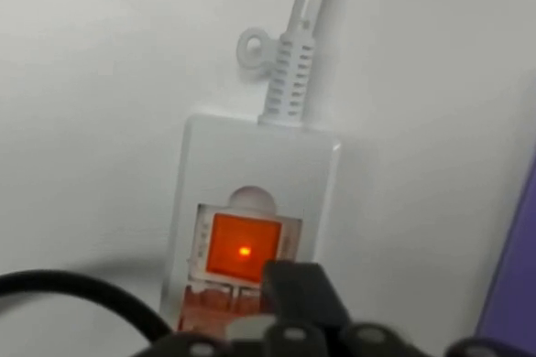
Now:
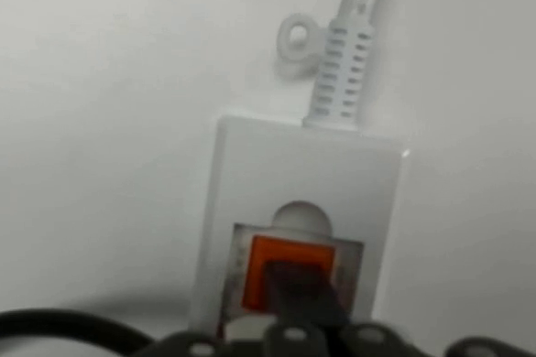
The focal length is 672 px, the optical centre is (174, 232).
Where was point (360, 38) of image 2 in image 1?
[304, 50]
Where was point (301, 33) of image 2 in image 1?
[256, 44]
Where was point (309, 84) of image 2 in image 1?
[264, 85]
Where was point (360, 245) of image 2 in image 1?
[300, 221]
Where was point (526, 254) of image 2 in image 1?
[449, 229]
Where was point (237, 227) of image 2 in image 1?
[200, 207]
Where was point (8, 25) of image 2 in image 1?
[11, 33]
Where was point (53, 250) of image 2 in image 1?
[51, 223]
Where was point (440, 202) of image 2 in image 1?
[376, 185]
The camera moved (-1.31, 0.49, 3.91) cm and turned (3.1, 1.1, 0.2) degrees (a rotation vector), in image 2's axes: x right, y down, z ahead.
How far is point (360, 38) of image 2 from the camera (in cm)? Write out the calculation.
Match in image 1: (304, 50)
Lens distortion: small
Without the rotation = (304, 50) rotated by (-3.1, -1.1, -0.2) degrees = (289, 89)
Parallax in x = 289 - 360 = -71 px
Pixels from centre = 289 - 174 = 115 px
Depth = (focal length * move right - pixels from centre * move ahead) / parallax = (672 * (-1.31) - 115 * 3.91) / (-71) = (-880.32 - 449.65) / (-71) = -1329.97 / (-71) = 18.7 cm
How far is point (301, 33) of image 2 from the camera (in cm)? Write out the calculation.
Match in image 1: (256, 44)
Lens distortion: small
Without the rotation = (256, 44) rotated by (-3.1, -1.1, -0.2) degrees = (241, 83)
Parallax in x = 241 - 301 = -60 px
Pixels from centre = 241 - 174 = 67 px
Depth = (focal length * move right - pixels from centre * move ahead) / parallax = (672 * (-1.31) - 67 * 3.91) / (-60) = (-880.32 - 261.97) / (-60) = -1142.29 / (-60) = 19.0 cm
